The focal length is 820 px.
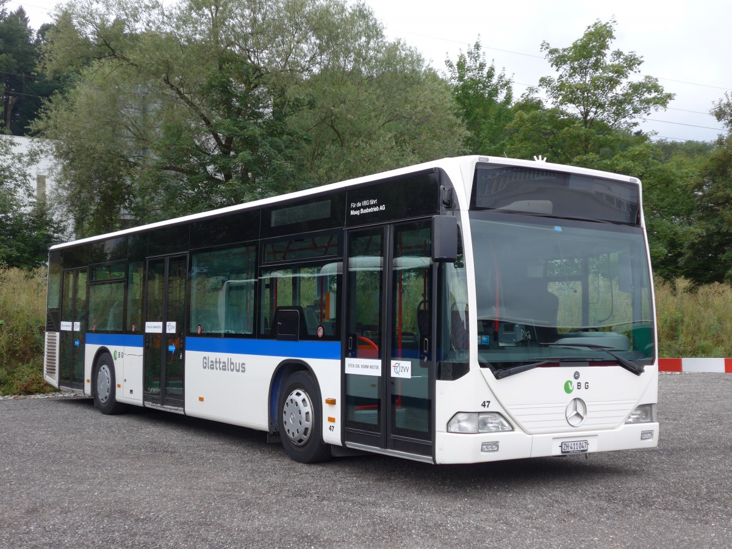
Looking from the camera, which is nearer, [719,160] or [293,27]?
[293,27]

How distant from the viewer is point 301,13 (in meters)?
26.4

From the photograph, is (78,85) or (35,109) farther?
(35,109)

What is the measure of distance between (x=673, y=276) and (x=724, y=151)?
22.5 feet

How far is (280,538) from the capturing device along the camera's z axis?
18.6ft

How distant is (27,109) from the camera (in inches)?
2442

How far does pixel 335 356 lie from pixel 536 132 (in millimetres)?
25086

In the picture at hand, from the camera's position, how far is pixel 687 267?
132ft

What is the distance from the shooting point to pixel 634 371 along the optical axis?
7.75 m

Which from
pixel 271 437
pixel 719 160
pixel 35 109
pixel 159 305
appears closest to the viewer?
pixel 271 437

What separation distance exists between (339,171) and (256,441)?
56.6 ft

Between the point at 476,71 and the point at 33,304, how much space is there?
34.3m

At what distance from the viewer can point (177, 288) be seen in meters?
11.7

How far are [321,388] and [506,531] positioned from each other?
121 inches

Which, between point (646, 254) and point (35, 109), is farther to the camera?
point (35, 109)

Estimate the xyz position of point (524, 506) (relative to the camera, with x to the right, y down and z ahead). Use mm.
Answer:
(1295, 1892, 6660)

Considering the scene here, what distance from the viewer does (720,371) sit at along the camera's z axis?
20016 mm

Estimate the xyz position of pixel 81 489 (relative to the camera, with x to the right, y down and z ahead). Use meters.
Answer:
(-2.59, 1.96, 7.45)

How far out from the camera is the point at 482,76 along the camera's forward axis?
47.9m

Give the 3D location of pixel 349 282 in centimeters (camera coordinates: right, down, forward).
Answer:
(-16, 8, 822)

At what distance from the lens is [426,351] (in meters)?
7.12

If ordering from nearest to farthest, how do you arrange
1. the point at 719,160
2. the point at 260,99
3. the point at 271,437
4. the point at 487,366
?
the point at 487,366
the point at 271,437
the point at 260,99
the point at 719,160

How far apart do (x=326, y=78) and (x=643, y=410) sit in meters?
21.7
